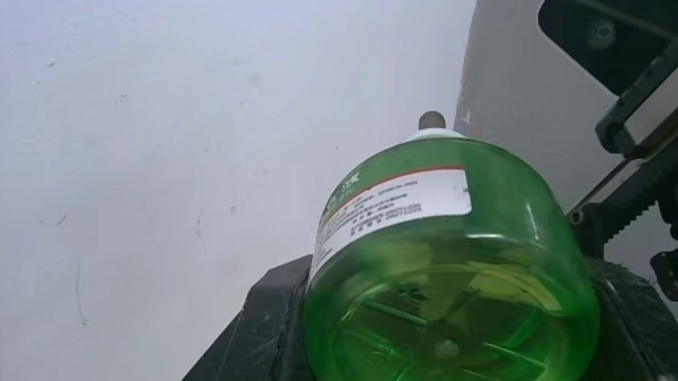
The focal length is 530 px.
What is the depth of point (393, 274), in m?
0.07
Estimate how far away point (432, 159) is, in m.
0.08
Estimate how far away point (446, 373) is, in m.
0.08
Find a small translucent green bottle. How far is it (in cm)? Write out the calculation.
Pixel: (451, 314)
Endpoints: (306, 348), (568, 230)
Span in pixels = √((568 − 306)² + (348 − 230)²) = 287 px
Real span ≈ 4.1 cm
Distance from the camera = focal length × real span ÷ span in pixels = 530 × 4.1 ÷ 287 = 7.6 cm
